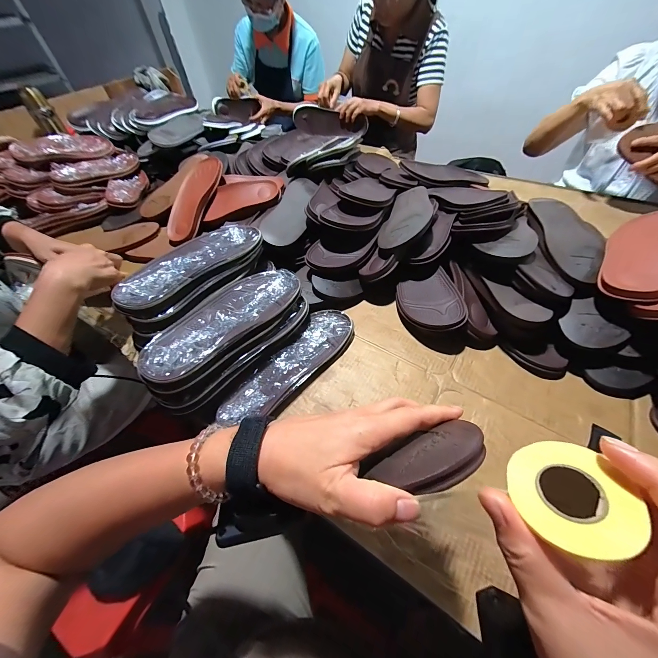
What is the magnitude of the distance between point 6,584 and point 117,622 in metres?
0.529

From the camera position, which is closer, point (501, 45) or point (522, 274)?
point (522, 274)

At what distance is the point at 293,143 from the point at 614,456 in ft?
3.407

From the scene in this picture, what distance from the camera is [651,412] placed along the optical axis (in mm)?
397

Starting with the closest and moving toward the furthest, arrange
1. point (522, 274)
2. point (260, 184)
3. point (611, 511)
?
point (611, 511)
point (522, 274)
point (260, 184)

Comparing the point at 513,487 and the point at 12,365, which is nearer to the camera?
the point at 513,487

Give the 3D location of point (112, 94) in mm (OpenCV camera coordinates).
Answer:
(-835, -901, 1084)

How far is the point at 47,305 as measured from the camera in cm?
39.8

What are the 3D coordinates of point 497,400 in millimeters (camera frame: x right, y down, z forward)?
(252, 108, 419)

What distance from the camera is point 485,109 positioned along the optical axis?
1241 mm

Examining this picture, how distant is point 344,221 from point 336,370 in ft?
0.987

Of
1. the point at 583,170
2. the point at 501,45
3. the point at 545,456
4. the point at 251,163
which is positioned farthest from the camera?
the point at 501,45

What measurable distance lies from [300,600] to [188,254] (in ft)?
1.872

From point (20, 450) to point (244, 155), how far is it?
2.849ft

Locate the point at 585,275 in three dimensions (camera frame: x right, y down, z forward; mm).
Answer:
(396, -83, 435)

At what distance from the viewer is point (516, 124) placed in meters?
1.222

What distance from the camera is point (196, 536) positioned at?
0.626 meters

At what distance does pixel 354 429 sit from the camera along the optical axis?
0.648 feet

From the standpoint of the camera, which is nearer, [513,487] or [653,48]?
[513,487]

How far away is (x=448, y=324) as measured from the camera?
45.7 centimetres

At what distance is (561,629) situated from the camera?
129mm

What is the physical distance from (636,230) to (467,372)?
363mm

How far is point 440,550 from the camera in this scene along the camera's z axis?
0.320 meters
